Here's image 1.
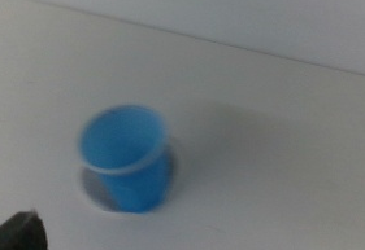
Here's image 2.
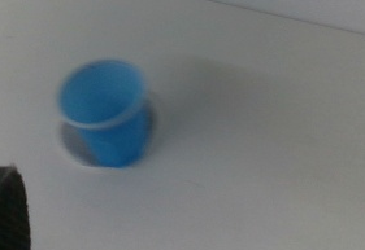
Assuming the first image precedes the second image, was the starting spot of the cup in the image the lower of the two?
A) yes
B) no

A) yes

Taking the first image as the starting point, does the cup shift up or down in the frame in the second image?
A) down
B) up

B) up

